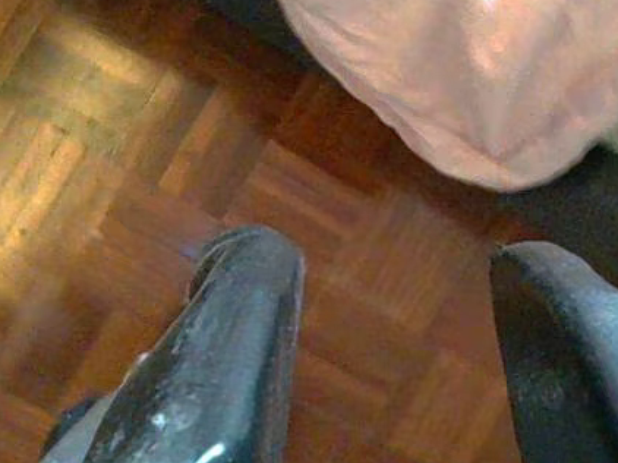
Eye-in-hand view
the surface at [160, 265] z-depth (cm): 65.4
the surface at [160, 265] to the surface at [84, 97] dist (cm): 19.5
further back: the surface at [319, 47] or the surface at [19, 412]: surface at [19, 412]
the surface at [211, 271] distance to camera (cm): 7.7
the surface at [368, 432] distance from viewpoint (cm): 69.3
